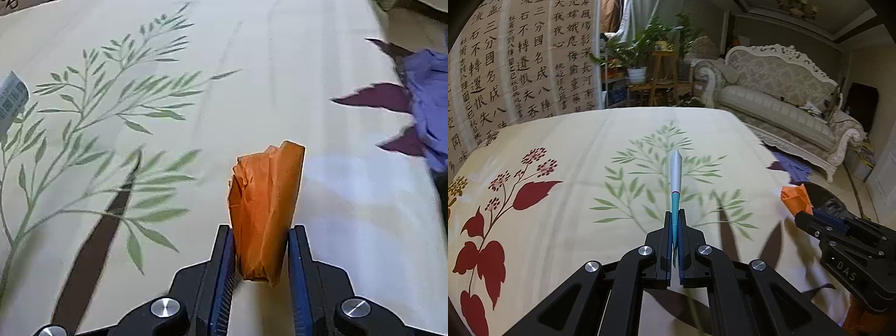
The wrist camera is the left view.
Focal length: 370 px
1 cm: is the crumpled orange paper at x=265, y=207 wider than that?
yes
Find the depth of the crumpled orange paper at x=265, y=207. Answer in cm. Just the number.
12.0
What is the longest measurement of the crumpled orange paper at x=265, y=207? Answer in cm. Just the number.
4.7
